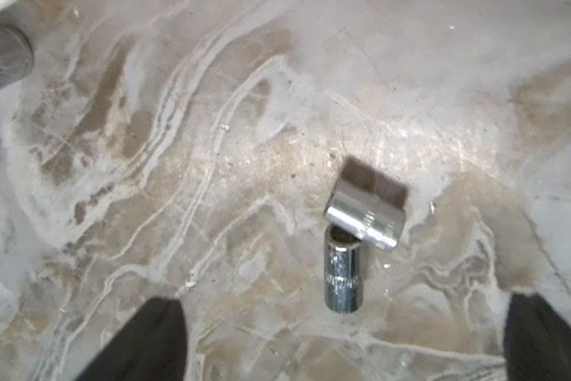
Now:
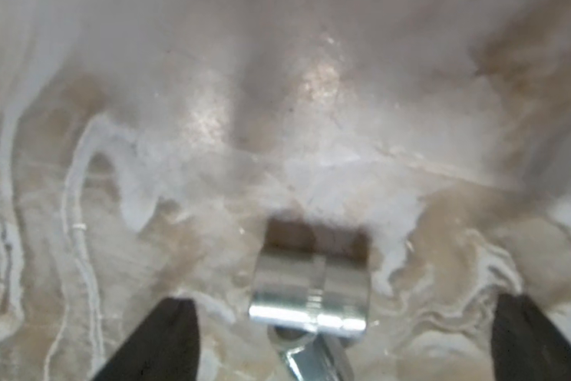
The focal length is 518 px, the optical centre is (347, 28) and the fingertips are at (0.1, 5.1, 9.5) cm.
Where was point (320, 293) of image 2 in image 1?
[373, 215]
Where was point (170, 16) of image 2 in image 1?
[351, 11]
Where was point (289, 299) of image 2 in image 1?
[354, 211]
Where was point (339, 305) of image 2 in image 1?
[383, 226]
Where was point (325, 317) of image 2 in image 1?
[372, 231]
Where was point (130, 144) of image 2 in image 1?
[288, 81]
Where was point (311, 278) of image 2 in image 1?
[369, 205]
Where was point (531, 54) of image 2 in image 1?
[542, 98]
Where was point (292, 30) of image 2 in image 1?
[414, 41]
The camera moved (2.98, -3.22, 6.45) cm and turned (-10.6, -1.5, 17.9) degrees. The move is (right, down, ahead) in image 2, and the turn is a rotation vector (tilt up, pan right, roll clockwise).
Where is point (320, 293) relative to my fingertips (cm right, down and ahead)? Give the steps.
Same point in image 1: (373, 215)
Lens distortion: small
With the camera's turn undone = (373, 215) rotated by (10.6, 1.5, -17.9) degrees = (424, 96)
Shift in y = 96 − 293 = -197 px
Pixels from centre = 96 − 28 = 68 px
Depth = (focal length × move down − pixels from centre × move ahead) / shift = (518 × (-3.22) − 68 × 6.45) / (-197) = (-1667.96 − 438.6) / (-197) = -2106.56 / (-197) = 10.7 cm
Right of the camera ≈ -0.6 cm
Down from the camera ≈ 5.1 cm
From the fingertips = (right, down, depth) − fingertips = (-0.6, 5.1, 10.7) − (0.1, 5.1, 9.5) = (-0.7, 0.0, 1.2) cm
Between the fingers? maybe
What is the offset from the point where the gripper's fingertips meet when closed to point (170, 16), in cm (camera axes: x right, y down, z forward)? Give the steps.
Same point in image 1: (351, 11)
Lens distortion: small
With the camera's turn undone = (351, 11) rotated by (10.6, 1.5, -17.9) degrees = (344, -88)
Shift in x = 344 − 170 = 174 px
Pixels from centre = 344 − 347 = -3 px
Depth = (focal length × move right − pixels from centre × move ahead) / shift = (518 × 2.98 − (-3) × 6.45) / 174 = (1543.64 − (-19.35)) / 174 = 1562.99 / 174 = 9.0 cm
Right of the camera = (x − centre x) × depth / focal length = (170 − 347) × 9.0 / 518 = -3.1 cm
Down from the camera = (y − centre y) × depth / focal length = (16 − 28) × 9.0 / 518 = -0.2 cm
From the fingertips = (right, down, depth) − fingertips = (-3.1, -0.2, 9.0) − (0.1, 5.1, 9.5) = (-3.2, -5.3, -0.5) cm
Between the fingers? no
